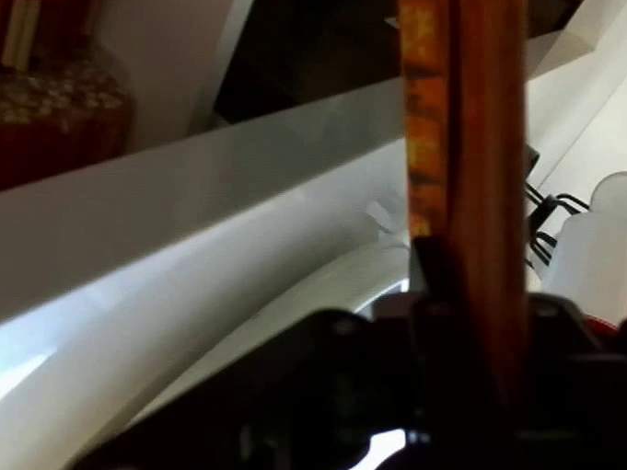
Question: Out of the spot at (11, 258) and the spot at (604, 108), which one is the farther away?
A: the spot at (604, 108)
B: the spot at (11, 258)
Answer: A: the spot at (604, 108)

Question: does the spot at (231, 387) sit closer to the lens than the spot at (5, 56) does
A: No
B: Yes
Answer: B: Yes

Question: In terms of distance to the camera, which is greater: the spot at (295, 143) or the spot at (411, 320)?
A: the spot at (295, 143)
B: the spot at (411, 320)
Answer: A: the spot at (295, 143)

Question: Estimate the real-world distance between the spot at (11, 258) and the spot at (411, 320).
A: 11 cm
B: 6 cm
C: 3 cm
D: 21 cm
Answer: A: 11 cm

